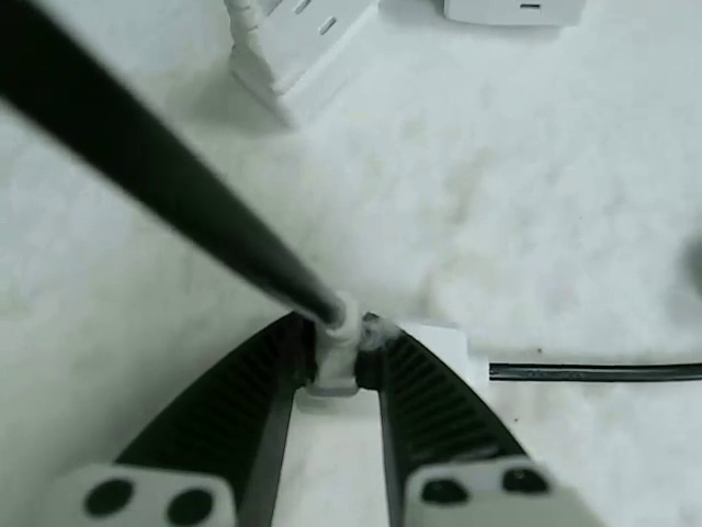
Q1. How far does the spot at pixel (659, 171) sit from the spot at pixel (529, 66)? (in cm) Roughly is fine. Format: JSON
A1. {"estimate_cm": 6}

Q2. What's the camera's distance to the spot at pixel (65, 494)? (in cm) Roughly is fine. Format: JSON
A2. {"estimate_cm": 7}

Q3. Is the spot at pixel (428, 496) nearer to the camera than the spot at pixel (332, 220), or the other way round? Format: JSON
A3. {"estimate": "spot at pixel (428, 496)"}

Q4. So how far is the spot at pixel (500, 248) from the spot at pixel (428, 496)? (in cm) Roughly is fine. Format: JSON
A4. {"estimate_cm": 11}

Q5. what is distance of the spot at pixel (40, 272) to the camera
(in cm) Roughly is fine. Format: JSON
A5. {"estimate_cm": 17}

